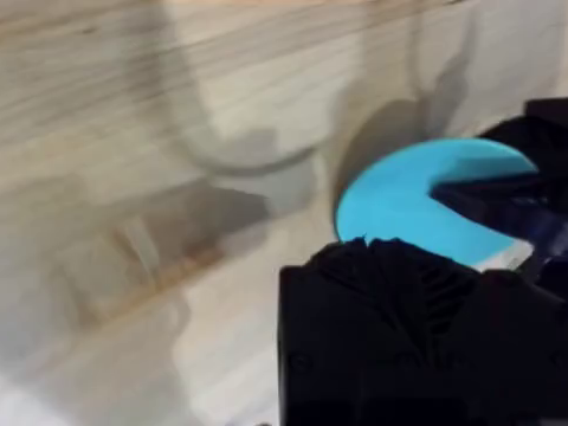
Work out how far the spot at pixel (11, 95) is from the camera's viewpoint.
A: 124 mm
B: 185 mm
A
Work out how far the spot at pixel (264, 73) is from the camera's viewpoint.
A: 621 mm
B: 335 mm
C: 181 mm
C
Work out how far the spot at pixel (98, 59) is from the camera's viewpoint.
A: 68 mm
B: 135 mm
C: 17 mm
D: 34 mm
B
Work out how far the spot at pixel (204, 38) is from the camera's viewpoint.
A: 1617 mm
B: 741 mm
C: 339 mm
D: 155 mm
D
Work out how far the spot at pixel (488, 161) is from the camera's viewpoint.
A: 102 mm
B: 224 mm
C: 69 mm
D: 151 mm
B
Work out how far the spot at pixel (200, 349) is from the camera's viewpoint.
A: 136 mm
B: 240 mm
B
